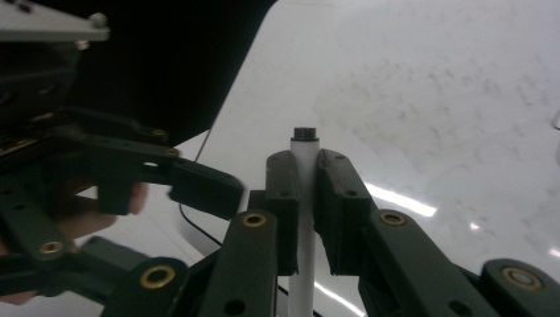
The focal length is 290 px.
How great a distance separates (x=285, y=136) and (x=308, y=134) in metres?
0.17

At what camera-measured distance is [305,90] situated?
0.932 ft

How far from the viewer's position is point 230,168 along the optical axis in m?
0.31

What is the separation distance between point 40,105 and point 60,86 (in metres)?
0.01

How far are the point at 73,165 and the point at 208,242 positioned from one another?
20.6cm

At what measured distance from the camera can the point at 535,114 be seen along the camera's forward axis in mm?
175

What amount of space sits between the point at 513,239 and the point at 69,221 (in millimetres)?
250

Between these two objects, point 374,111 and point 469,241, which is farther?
point 374,111

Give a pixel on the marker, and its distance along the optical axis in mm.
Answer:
(305,148), 101 mm

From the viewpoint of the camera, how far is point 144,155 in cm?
15.7

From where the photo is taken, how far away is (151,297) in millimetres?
53

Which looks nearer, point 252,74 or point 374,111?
point 374,111

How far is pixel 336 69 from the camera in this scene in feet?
0.89

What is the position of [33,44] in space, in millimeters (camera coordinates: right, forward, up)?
(-107, 124, 50)

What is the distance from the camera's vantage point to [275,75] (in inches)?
12.40

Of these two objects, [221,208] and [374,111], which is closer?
[221,208]

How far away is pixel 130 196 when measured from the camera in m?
0.17

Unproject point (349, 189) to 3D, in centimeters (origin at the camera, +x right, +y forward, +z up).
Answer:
(1.9, 7.9, -0.8)
